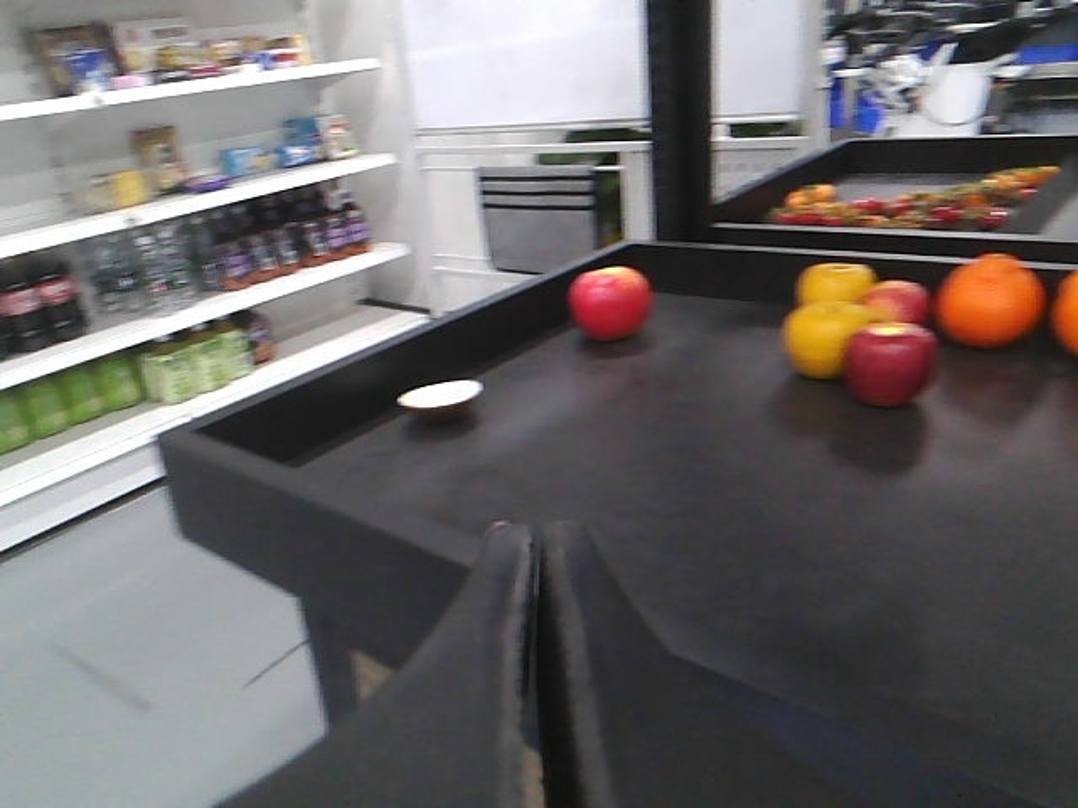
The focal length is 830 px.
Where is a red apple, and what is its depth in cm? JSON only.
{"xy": [888, 362], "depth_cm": 74.1}
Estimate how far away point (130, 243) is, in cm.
248.0
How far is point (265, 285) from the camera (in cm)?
268.2
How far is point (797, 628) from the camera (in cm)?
51.0
